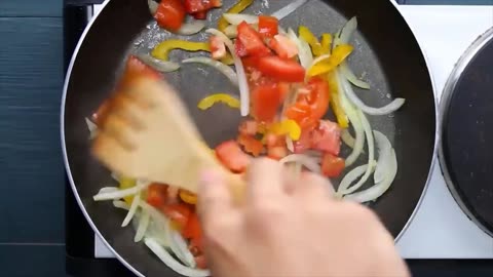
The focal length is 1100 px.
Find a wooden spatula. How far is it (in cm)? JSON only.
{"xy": [155, 139], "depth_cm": 73.5}
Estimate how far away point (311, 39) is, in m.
0.786
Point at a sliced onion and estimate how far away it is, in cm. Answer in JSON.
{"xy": [353, 122], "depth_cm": 78.6}
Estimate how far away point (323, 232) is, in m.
0.556
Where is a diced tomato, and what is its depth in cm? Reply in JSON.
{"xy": [310, 104], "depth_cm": 77.5}
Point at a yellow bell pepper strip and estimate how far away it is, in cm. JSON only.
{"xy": [186, 46], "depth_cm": 78.2}
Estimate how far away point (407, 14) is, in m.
0.757
